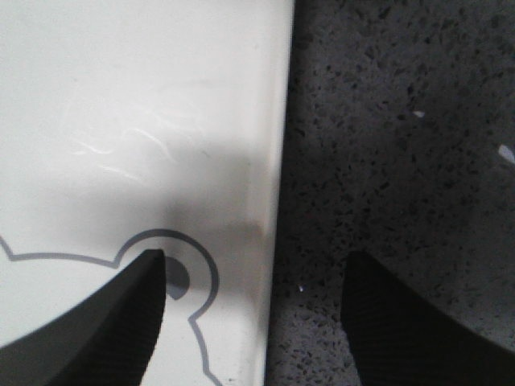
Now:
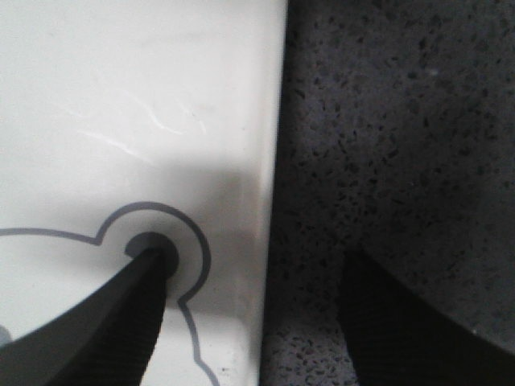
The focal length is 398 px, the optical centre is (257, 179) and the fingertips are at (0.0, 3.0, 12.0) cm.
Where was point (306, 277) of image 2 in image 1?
[306, 296]
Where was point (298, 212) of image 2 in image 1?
[298, 237]
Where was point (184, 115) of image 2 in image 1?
[196, 152]
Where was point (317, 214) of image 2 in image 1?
[316, 239]
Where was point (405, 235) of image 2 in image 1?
[396, 258]
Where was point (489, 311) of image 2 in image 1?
[472, 326]
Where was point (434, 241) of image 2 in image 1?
[421, 264]
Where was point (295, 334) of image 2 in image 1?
[296, 347]
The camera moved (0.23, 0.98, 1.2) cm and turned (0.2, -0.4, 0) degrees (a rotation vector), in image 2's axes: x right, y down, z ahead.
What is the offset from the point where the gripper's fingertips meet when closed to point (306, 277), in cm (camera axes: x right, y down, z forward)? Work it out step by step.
In image 1: (306, 296)
Lens distortion: small
Corrected for the turn = (306, 296) rotated by (-0.2, 0.4, 0) degrees = (309, 298)
Disparity in y = 298 - 277 = 21 px
Pixels from centre = 298 - 179 = 119 px
Depth = (focal length * move down - pixels from centre * move ahead) / disparity = (398 * 0.98 - 119 * 1.2) / 21 = (390.04 - 142.8) / 21 = 247.24 / 21 = 11.8 cm
Right of the camera = (x - centre x) * depth / focal length = (306 - 257) * 11.8 / 398 = 1.5 cm
Down from the camera = (y - centre y) * depth / focal length = (277 - 179) * 11.8 / 398 = 2.9 cm
Offset = (right, down, depth) - fingertips = (1.5, 2.9, 11.8) - (0.0, 3.0, 12.0) = (1.5, -0.1, -0.2) cm
Between the fingers? yes
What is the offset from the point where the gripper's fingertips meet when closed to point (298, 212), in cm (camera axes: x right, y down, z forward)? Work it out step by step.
In image 1: (298, 237)
Lens distortion: small
Corrected for the turn = (298, 237) rotated by (-0.2, 0.4, 0) degrees = (301, 238)
Disparity in y = 238 - 212 = 26 px
Pixels from centre = 238 - 179 = 59 px
Depth = (focal length * move down - pixels from centre * move ahead) / disparity = (398 * 0.98 - 59 * 1.2) / 26 = (390.04 - 70.8) / 26 = 319.24 / 26 = 12.3 cm
Right of the camera = (x - centre x) * depth / focal length = (298 - 257) * 12.3 / 398 = 1.3 cm
Down from the camera = (y - centre y) * depth / focal length = (212 - 179) * 12.3 / 398 = 1.0 cm
Offset = (right, down, depth) - fingertips = (1.3, 1.0, 12.3) - (0.0, 3.0, 12.0) = (1.3, -2.0, 0.3) cm
Between the fingers? maybe
